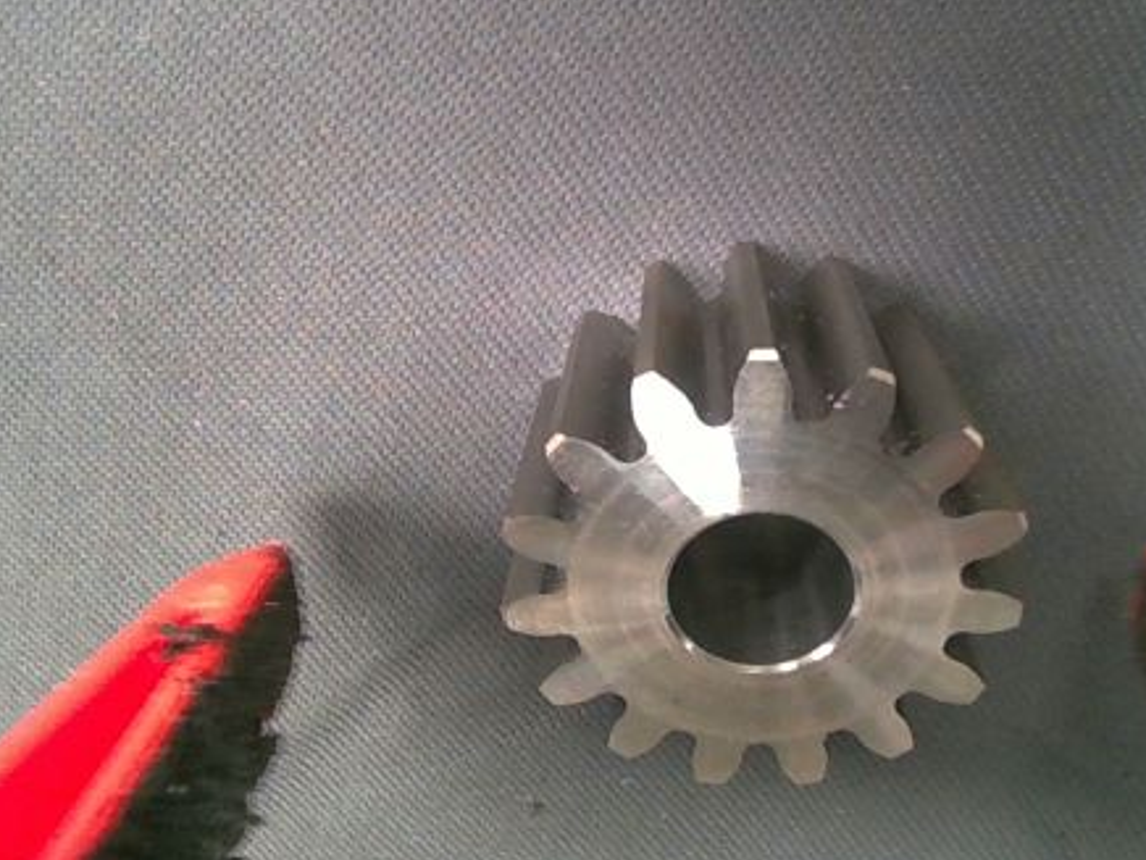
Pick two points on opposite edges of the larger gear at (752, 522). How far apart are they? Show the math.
Physical span ≈ 3.9 cm
Opposite edges: (543, 635), (962, 411)
Apparent span = √((962 − 543)² + (635 − 411)²) = 475 px
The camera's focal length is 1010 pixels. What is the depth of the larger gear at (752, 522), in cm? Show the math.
Distance from the camera = focal length × physical span / apparent span = 1010 × 3.9 / 475 = 8.3 cm
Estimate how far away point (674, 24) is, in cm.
9.0
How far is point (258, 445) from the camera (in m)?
0.108
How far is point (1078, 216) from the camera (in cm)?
9.5
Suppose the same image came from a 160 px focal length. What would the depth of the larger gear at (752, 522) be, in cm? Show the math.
Distance from the camera = focal length × physical span / apparent span = 160 × 3.9 / 475 = 1.3 cm
